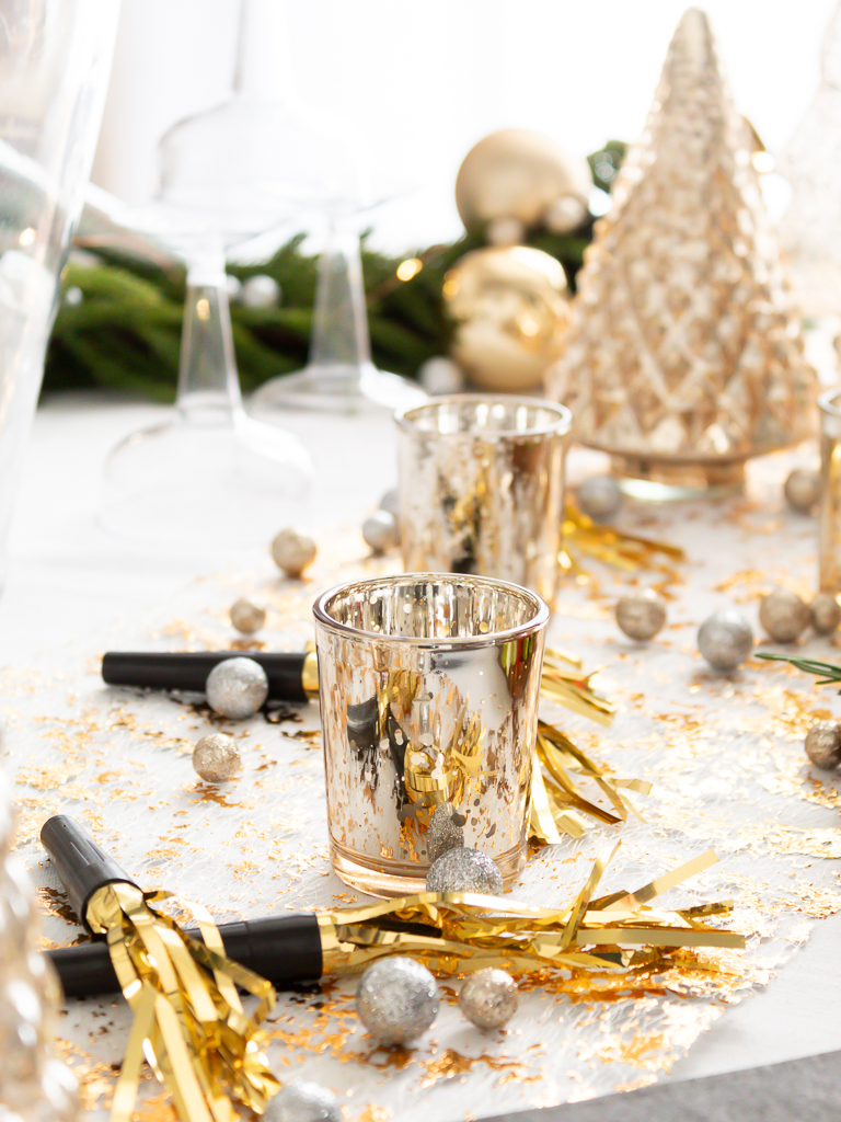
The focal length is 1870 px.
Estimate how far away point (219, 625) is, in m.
0.621
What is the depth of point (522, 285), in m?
0.892
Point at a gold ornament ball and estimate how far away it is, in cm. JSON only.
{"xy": [507, 316], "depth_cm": 90.0}
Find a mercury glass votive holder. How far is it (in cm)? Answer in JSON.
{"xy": [427, 721], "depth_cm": 43.0}
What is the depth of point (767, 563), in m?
0.693
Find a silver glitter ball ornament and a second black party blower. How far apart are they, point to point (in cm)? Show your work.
Silver glitter ball ornament: at (398, 999), depth ≈ 39.0 cm
Second black party blower: at (200, 664), depth ≈ 55.0 cm
Gap across the image ≈ 8.5 cm
Depth gap = 55.0 − 39.0 = 16.0 cm
Distance = √(gap across the image² + depth gap²) = √(8.5² + 16.0²) = 18.1 cm
